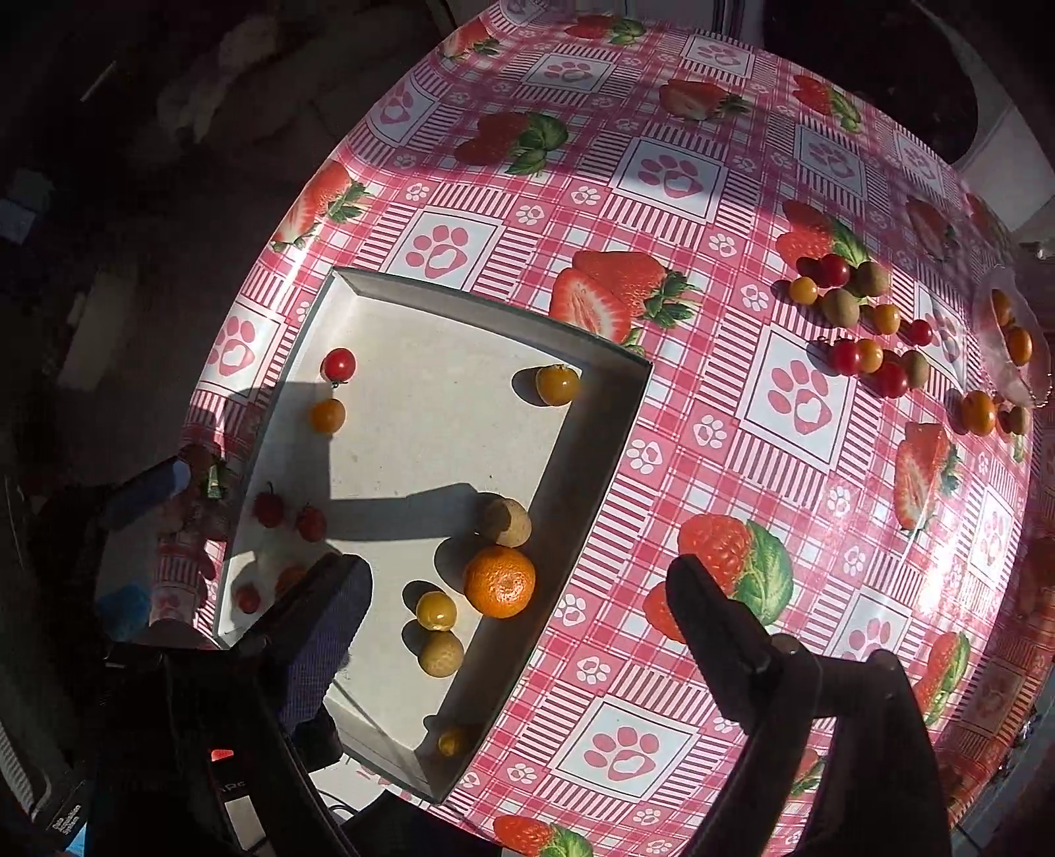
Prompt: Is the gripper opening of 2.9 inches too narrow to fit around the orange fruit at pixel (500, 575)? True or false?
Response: False.

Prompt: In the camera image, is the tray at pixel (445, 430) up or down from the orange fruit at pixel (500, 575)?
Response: Up.

